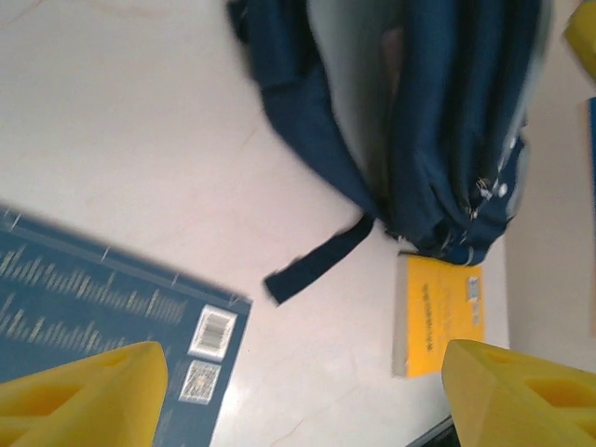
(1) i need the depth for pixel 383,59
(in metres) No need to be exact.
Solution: Pixel 383,59 sits about 0.31m away.
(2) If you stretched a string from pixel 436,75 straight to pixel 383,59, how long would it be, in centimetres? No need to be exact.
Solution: ~6cm
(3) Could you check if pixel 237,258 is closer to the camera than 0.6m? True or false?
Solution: true
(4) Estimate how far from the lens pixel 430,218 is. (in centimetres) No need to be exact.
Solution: 34cm.
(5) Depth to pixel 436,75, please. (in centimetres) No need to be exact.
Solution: 27cm.
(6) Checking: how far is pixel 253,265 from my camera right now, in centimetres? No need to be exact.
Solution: About 31cm from the camera.
